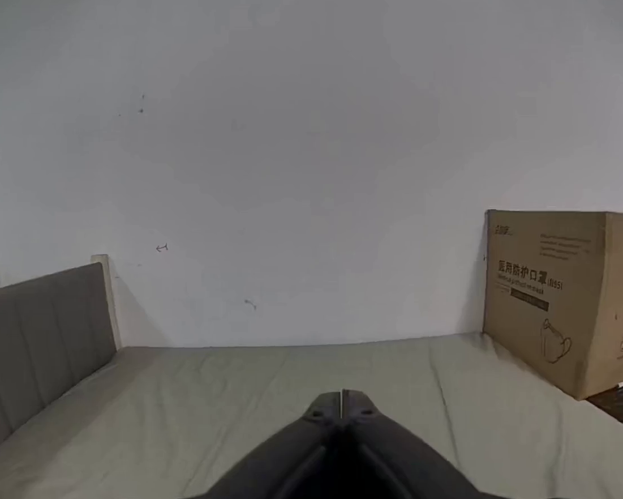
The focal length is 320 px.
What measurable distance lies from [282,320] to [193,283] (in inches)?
14.11

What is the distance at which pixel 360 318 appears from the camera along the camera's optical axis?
1.167 m

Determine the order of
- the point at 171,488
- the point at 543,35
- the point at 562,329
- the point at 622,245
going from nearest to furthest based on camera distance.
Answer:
the point at 171,488 < the point at 622,245 < the point at 562,329 < the point at 543,35

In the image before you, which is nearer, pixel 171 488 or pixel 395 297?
pixel 171 488

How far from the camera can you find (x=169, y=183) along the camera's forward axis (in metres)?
1.118

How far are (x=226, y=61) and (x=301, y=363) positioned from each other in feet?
3.684

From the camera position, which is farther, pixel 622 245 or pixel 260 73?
pixel 260 73

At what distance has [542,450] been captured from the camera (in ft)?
1.473

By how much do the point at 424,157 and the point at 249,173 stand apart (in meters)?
0.639

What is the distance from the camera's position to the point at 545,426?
20.46 inches

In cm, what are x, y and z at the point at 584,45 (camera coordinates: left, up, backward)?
(-132.3, 105.0, -98.9)

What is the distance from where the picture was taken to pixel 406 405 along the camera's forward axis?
0.714 meters

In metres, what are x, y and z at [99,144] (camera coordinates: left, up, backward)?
(0.868, 0.430, -1.099)

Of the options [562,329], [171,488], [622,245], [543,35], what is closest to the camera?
[171,488]

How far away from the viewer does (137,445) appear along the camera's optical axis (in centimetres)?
56.2

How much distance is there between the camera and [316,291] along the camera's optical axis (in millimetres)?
1158

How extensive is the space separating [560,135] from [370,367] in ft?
4.148

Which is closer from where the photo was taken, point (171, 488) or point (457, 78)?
point (171, 488)

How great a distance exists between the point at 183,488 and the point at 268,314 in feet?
2.437

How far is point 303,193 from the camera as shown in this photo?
3.687 feet

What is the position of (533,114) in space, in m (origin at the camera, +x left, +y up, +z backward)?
(-0.919, 0.584, -1.066)

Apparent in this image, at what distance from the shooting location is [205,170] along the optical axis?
3.654 ft

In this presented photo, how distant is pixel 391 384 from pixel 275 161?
2.700ft
